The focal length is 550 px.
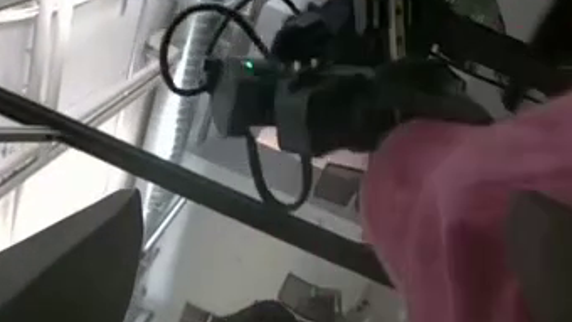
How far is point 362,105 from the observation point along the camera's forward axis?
39.1 cm

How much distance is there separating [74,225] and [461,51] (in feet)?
2.193

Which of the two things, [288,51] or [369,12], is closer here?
[369,12]

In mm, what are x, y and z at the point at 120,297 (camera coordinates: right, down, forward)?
(-28, 23, 94)

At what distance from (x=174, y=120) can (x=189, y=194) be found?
4.304 meters

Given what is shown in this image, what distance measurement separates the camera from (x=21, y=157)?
11.700ft

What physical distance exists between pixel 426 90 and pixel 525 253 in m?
0.268

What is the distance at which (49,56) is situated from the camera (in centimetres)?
313.3

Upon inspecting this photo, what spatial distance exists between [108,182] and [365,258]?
14.211ft

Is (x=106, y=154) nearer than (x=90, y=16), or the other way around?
(x=106, y=154)

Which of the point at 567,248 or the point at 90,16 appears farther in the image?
the point at 90,16

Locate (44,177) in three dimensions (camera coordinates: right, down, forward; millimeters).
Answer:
(-1756, 119, 3949)

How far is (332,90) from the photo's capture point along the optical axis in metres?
0.386

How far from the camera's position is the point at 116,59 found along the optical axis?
4265 mm

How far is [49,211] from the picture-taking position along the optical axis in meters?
4.153

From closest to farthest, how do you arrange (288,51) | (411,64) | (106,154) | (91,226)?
1. (91,226)
2. (411,64)
3. (288,51)
4. (106,154)

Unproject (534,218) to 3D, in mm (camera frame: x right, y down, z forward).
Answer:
(43, 10, 97)

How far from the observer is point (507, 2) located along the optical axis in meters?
1.193

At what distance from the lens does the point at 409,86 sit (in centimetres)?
36.2

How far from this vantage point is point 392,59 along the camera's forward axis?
1.239 feet

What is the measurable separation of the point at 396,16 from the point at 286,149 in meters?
0.123

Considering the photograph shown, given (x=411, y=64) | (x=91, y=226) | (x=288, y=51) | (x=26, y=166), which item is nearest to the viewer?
(x=91, y=226)
